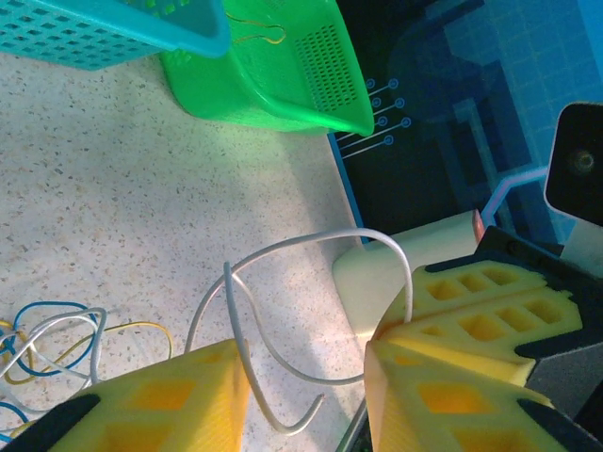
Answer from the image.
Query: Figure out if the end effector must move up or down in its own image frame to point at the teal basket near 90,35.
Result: up
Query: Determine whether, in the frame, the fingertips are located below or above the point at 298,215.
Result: below
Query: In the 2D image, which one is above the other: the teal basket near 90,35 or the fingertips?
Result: the teal basket near 90,35
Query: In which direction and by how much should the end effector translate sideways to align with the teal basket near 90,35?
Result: 4.9 inches to the left
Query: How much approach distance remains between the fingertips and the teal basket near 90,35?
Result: 6.5 inches
